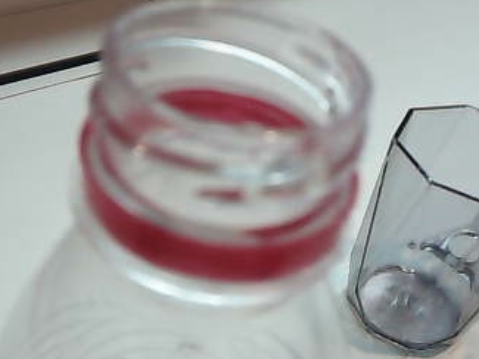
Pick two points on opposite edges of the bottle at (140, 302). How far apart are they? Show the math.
True span: about 15.7 cm
Edge pixels: (23, 295), (331, 315)
Span in the image = sqrt((331 - 23)^2 + (315 - 295)^2) = 309 px
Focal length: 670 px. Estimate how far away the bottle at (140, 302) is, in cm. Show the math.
Depth = focal length * true span / span in the image = 670 * 15.7 / 309 = 34.0 cm
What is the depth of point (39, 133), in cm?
43.3
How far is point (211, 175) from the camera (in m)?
0.424
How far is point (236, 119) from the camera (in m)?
0.474
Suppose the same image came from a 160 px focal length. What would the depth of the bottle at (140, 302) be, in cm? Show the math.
Depth = focal length * true span / span in the image = 160 * 15.7 / 309 = 8.1 cm
